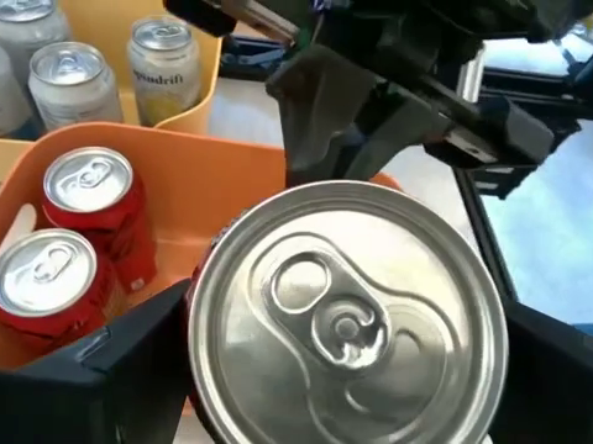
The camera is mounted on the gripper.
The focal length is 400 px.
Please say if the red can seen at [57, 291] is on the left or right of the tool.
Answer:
Left
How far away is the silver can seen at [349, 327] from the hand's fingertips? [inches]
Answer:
About 1.4 inches
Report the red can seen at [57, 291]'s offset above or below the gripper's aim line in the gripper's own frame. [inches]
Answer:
Down: 2.2 inches
